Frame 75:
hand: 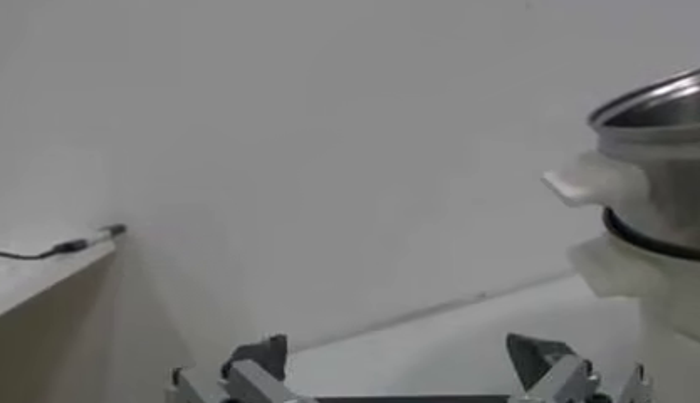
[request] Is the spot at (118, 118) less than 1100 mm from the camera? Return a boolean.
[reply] True
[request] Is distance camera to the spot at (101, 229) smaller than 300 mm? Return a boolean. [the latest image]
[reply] False
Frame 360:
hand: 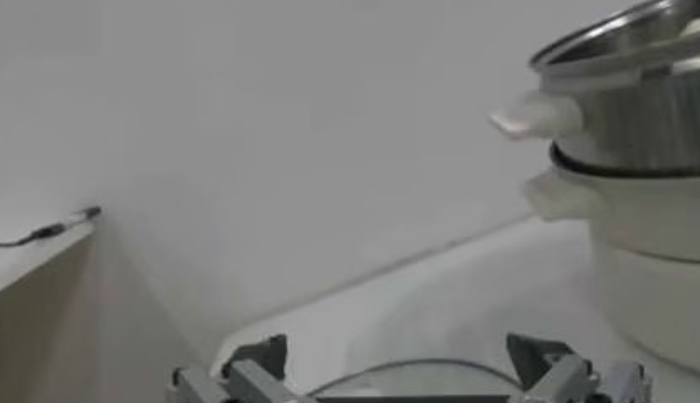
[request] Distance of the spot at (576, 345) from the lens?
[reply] 434 mm
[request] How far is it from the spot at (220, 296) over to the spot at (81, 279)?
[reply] 183 mm
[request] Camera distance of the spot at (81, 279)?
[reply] 736 mm
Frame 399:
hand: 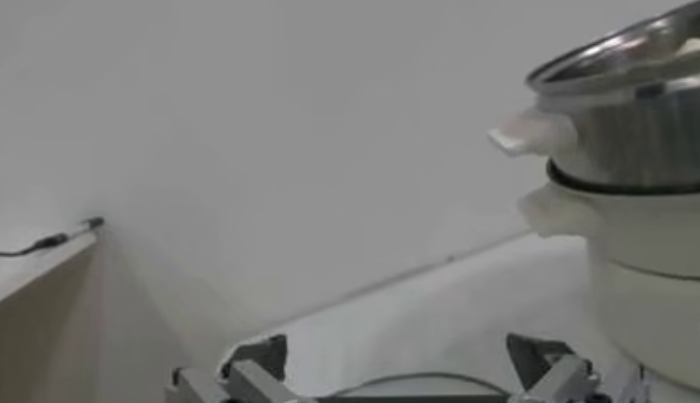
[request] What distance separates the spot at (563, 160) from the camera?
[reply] 372 mm
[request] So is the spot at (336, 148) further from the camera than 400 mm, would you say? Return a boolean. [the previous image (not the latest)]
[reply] True
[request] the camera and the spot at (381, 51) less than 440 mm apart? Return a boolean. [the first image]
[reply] False
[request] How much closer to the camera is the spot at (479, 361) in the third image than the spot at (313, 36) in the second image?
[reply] 178 mm
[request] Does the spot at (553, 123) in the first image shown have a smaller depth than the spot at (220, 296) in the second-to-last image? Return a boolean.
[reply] True
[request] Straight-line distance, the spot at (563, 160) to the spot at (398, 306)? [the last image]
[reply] 336 mm
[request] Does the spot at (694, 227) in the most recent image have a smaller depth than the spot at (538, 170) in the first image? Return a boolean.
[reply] True
